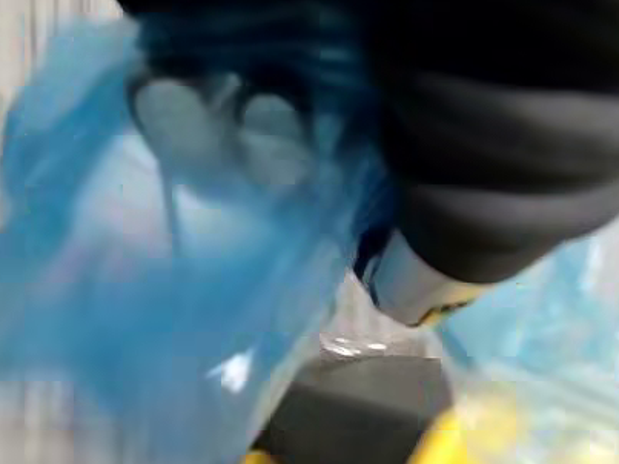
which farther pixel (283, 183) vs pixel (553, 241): pixel (283, 183)
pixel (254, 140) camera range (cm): 9.3
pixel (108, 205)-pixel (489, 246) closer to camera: pixel (489, 246)
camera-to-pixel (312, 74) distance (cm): 8.7
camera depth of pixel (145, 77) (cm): 9.2
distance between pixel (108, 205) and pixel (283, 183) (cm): 3.8
